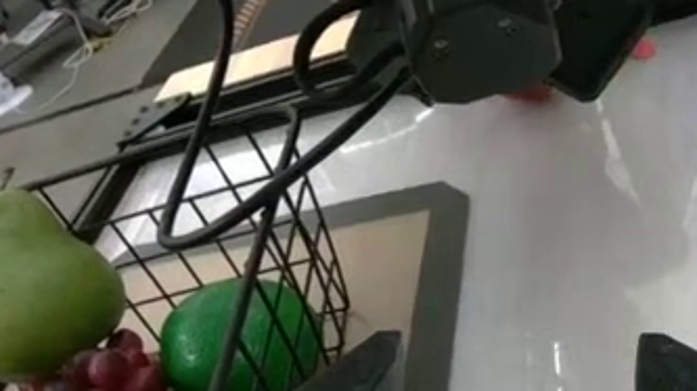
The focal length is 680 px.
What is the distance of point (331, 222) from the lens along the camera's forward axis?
46.6 centimetres

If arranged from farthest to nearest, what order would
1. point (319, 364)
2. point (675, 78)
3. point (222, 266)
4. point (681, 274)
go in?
point (222, 266), point (675, 78), point (319, 364), point (681, 274)

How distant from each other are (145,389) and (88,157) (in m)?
2.704

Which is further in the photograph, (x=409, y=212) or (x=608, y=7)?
(x=409, y=212)

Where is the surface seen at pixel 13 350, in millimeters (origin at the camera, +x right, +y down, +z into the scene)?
(-158, 75, 348)

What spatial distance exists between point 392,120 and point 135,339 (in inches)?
9.87

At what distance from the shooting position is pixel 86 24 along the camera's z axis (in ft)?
12.791

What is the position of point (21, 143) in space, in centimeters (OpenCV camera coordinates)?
(-141.4, -22.1, 326.6)

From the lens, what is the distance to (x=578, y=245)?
0.353 metres

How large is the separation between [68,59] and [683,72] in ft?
12.641

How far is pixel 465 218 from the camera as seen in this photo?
409mm

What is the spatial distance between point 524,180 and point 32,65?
157.16 inches

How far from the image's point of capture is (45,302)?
0.353 metres

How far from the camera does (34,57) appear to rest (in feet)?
12.860

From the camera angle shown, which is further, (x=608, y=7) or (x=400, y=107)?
(x=400, y=107)

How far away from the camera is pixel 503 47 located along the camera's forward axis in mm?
230

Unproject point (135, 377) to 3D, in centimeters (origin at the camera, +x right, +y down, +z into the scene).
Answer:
(-10.2, 8.9, 34.5)

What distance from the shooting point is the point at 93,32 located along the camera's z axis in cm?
391.2

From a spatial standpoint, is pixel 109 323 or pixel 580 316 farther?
pixel 109 323

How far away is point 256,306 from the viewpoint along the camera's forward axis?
0.341 meters

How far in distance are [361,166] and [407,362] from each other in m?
0.187

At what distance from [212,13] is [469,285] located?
10.934 ft

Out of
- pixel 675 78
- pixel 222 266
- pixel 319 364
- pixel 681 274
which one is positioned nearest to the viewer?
pixel 681 274
